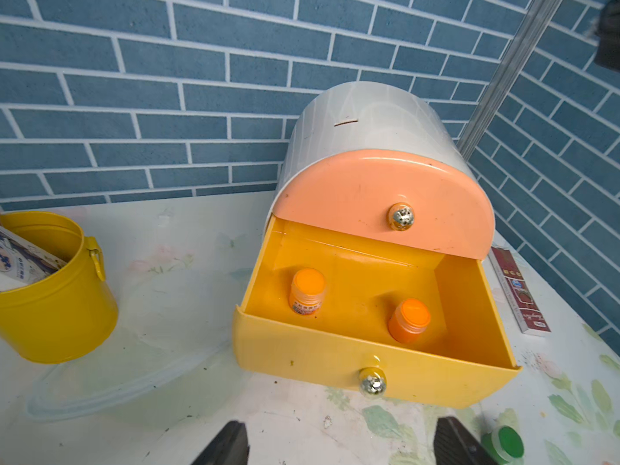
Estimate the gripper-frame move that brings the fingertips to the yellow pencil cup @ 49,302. Left 0.253 metres; down 0.058 metres; forward 0.147 metres
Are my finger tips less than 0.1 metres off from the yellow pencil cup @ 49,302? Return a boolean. False
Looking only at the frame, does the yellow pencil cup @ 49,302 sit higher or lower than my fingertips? Higher
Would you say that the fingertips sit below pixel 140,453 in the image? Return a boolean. False
